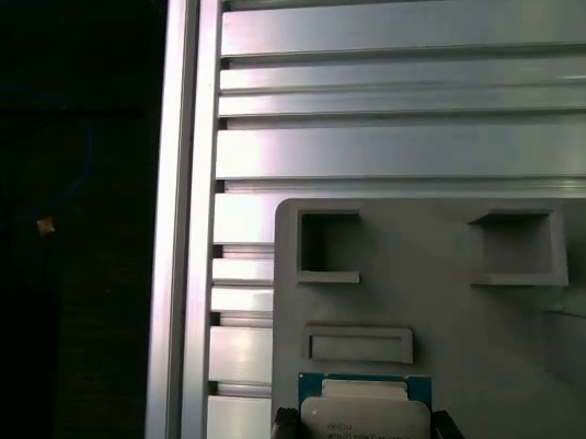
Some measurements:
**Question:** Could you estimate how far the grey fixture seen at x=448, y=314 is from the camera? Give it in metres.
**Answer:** 0.215 m.

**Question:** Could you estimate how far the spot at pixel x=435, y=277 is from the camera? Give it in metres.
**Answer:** 0.217 m.

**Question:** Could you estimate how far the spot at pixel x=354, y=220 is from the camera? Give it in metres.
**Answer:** 0.221 m.

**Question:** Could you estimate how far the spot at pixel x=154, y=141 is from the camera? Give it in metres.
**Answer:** 1.200 m.

